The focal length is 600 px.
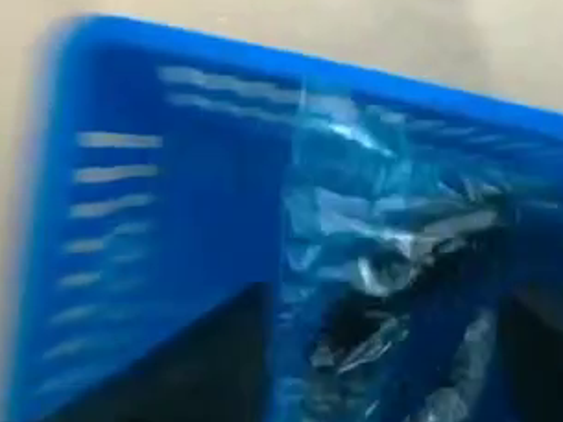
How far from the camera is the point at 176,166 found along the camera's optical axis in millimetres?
159

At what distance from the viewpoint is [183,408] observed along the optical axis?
65 mm

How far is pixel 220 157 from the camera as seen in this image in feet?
0.52

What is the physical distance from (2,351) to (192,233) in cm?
6.0

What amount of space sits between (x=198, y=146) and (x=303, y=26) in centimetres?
4.3

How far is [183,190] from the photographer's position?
15.9cm

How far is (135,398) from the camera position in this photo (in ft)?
0.21

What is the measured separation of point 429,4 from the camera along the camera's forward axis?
0.536ft

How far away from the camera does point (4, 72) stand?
0.15 metres

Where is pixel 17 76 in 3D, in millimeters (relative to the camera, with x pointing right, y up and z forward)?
(-66, 34, 155)

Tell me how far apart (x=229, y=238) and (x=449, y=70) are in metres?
0.08

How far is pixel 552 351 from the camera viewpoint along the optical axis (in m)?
0.08

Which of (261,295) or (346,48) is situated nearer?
(261,295)

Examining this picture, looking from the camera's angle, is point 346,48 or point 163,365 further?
point 346,48

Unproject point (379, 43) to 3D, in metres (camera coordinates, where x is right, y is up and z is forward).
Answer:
(0.027, 0.046, 0.164)

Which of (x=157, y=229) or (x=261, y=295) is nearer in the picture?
(x=261, y=295)

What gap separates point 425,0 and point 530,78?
0.128ft

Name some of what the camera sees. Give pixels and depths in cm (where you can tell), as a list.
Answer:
- wrapped packet (386, 284)
- blue basket (157, 220): 16.1 cm
